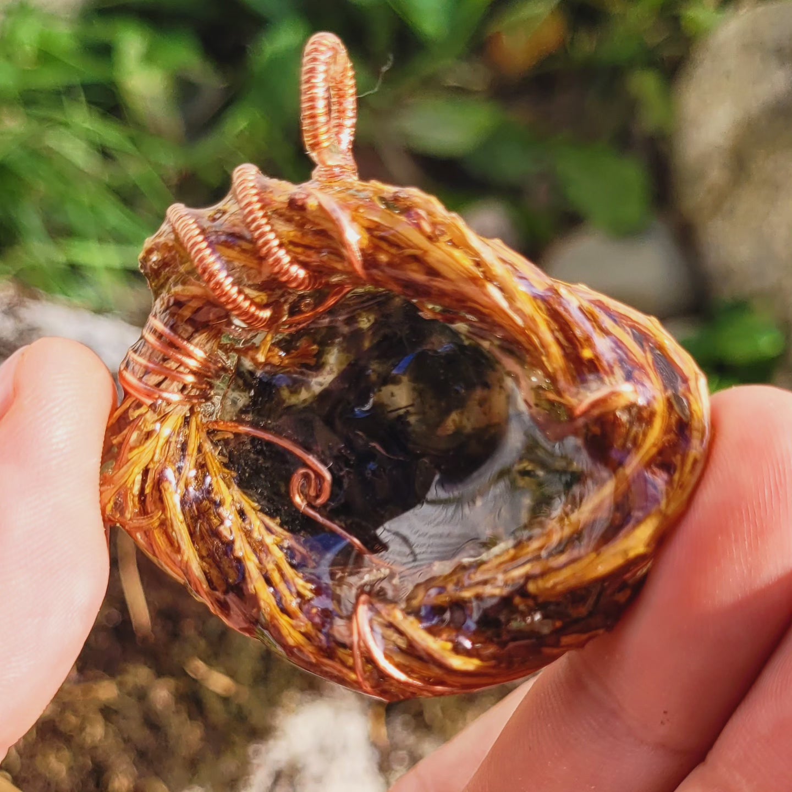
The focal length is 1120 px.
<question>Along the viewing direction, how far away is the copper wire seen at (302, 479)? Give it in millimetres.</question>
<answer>99 mm</answer>
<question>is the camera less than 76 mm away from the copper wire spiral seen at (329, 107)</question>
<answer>No</answer>
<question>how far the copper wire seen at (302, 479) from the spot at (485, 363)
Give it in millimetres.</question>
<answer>19 mm</answer>
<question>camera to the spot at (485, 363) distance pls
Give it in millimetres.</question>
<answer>100 mm</answer>
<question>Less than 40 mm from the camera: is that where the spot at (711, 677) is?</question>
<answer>No</answer>
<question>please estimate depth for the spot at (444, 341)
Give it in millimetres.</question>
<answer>100 mm</answer>
